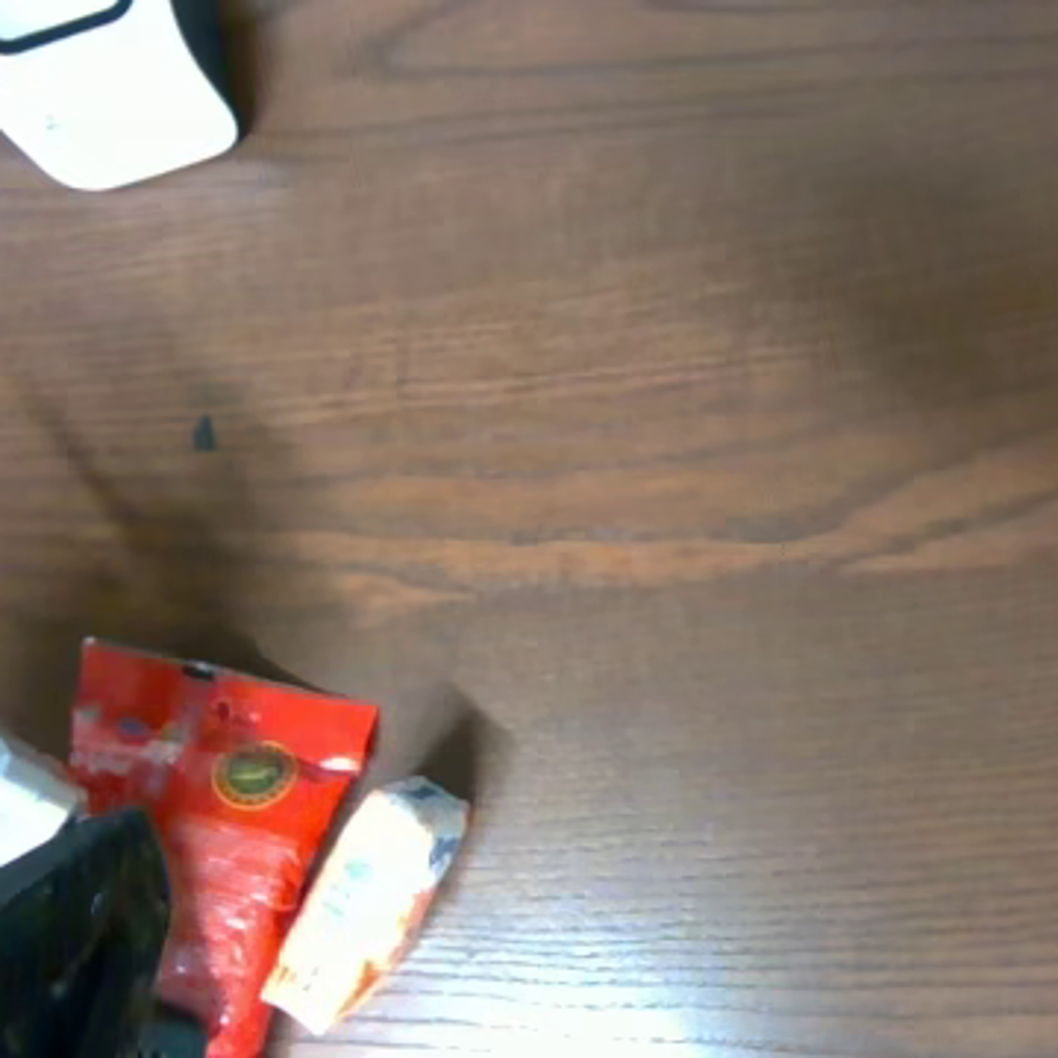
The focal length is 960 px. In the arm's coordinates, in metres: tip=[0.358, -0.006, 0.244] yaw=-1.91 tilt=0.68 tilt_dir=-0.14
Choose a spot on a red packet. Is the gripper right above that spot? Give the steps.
Red packet: pixel (216, 747)
Where the gripper would land: (737, 791)
Gap right in the picture ≈ -0.188 m
Gap up in the picture ≈ 0.013 m
Picture right, in the arm's axes = (cos(yaw), sin(yaw)) = (cos(-1.91), sin(-1.91)) = (-0.333, -0.943)
Picture up, in the arm's axes = (-sin(yaw), cos(yaw)) = (0.943, -0.333)
Move = gap right * picture right + gap up * picture up = -0.188 * (-0.333, -0.943) + 0.013 * (0.943, -0.333) = (0.075, 0.173) m
Goal = tip + move = (0.358, -0.006) + (0.075, 0.173) = (0.433, 0.167) m
Length of the move = sqrt(0.075^2 + 0.173^2) = 0.189 m
Lined up (within 0.02 m)? 0.189 >= 0.02, so no
